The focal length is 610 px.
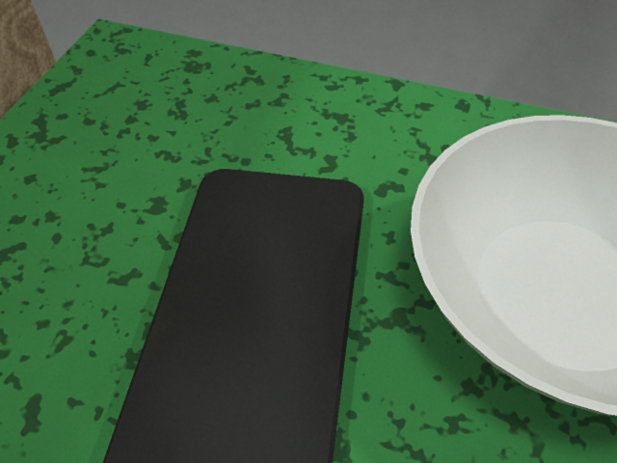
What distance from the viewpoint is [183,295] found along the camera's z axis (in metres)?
0.236

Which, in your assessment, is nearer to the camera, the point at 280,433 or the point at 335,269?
the point at 280,433

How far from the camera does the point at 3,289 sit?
24.9 cm

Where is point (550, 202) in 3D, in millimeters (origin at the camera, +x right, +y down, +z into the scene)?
(105, -13, 262)

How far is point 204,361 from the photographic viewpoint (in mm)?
218

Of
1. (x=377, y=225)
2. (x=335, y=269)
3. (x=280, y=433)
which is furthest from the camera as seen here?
(x=377, y=225)

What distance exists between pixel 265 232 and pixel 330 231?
2.7cm

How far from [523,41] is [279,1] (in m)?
0.734

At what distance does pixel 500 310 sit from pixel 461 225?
38mm

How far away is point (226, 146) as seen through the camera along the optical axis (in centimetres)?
29.9

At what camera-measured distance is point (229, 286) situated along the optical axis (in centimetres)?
23.8

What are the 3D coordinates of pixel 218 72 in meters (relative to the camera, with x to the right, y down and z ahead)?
(-0.050, -0.088, 0.335)

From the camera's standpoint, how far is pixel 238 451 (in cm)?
19.8

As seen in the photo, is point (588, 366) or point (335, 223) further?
point (335, 223)

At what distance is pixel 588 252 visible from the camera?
0.251m

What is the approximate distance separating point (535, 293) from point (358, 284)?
0.229ft

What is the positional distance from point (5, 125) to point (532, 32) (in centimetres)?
172.4

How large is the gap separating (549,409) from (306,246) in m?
0.109

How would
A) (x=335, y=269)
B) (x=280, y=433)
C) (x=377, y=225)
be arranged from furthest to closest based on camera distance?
(x=377, y=225), (x=335, y=269), (x=280, y=433)

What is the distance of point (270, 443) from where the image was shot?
20.0 cm

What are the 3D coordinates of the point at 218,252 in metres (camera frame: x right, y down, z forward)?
(-0.037, 0.009, 0.249)

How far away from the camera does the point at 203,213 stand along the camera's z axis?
0.858 feet
